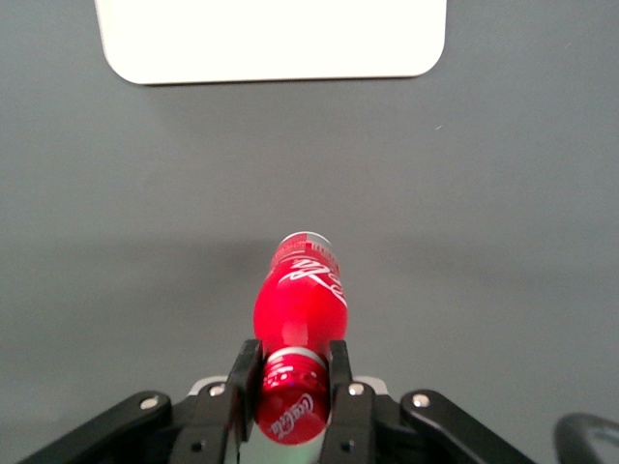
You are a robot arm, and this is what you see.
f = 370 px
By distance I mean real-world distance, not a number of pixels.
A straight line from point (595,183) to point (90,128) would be 24.3 inches long.
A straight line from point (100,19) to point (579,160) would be 22.7 inches long.
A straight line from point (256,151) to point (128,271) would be 9.0 inches long.
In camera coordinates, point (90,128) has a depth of 16.7 inches.
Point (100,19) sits 15.4 inches from the camera.
